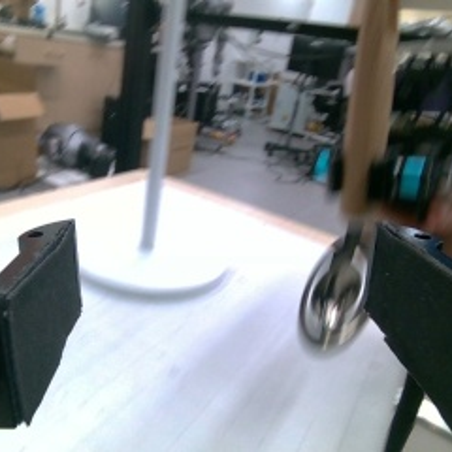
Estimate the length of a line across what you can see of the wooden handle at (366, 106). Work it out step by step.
Physical size: about 1.9 cm
Endpoints: (348, 104), (389, 110)
Size in pixels = sqrt((389 - 348)^2 + (110 - 104)^2) = 41 px
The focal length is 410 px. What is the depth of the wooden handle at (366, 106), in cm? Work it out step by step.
Depth = focal length * physical size / size in pixels = 410 * 1.9 / 41 = 19.0 cm
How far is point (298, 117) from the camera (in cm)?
388.2
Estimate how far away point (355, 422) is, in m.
0.326
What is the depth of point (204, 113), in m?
3.980
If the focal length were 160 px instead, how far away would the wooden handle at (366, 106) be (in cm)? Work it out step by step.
Depth = focal length * physical size / size in pixels = 160 * 1.9 / 41 = 7.4 cm
